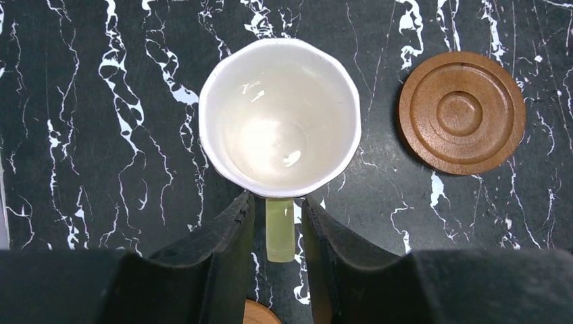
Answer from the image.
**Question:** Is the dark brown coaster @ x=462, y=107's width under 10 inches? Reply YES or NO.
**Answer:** YES.

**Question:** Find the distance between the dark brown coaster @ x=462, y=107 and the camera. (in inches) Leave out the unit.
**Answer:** 10.1

